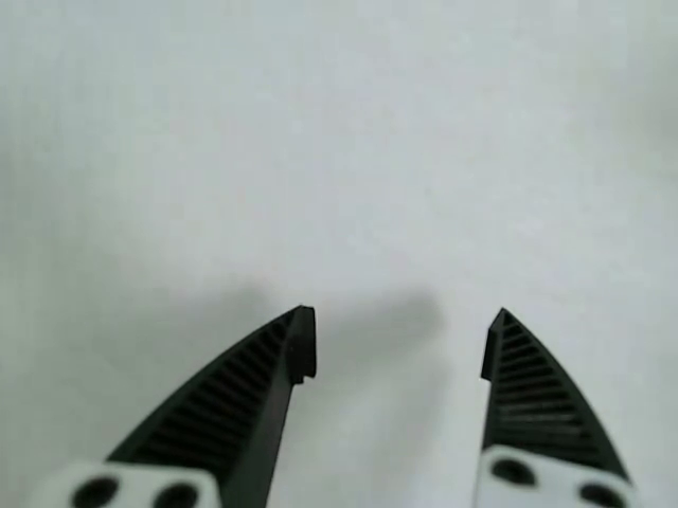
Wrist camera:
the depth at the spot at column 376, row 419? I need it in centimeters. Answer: 13.6
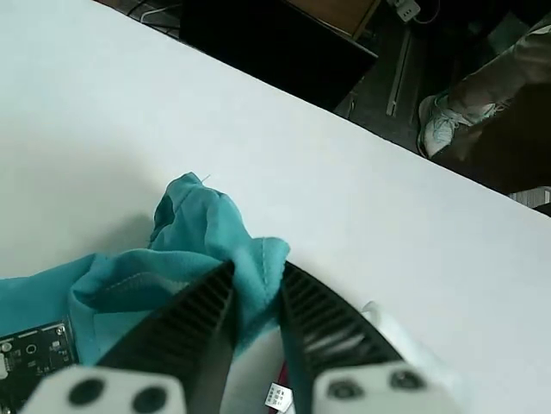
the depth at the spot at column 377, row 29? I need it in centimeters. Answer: 153.4
